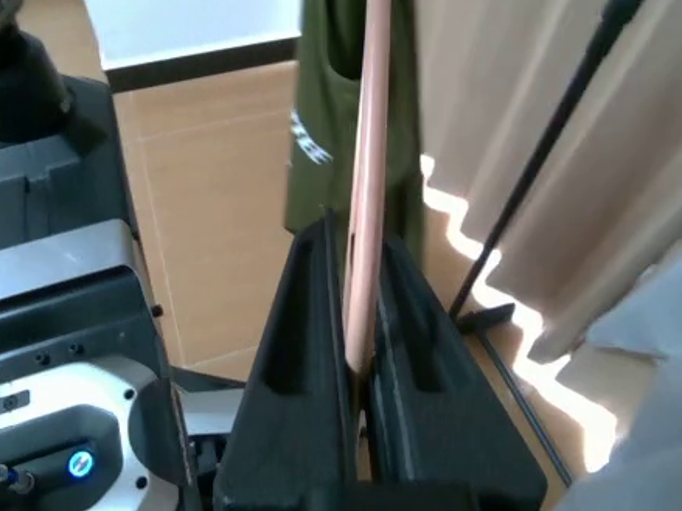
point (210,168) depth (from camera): 1.445 m
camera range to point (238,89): 1.652 m
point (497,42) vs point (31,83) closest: Point (31,83)
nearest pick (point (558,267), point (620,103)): Point (620,103)
